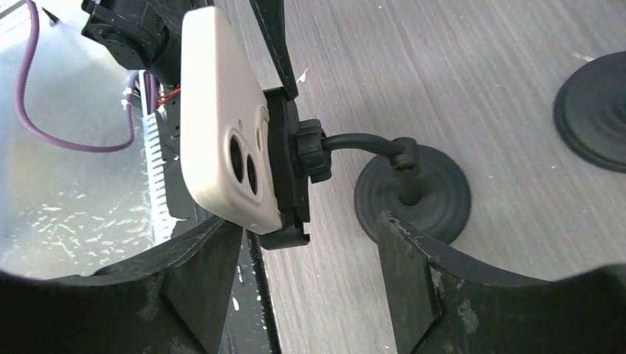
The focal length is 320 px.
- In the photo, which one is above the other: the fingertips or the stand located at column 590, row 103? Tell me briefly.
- In the photo, the stand located at column 590, row 103 is above the fingertips.
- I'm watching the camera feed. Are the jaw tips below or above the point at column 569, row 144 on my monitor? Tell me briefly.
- The jaw tips appear below the point at column 569, row 144 in the image.
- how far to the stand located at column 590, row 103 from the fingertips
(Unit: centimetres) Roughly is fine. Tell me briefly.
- 29 cm from the fingertips.
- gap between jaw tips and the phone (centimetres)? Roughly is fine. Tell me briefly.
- It measures 7 cm.
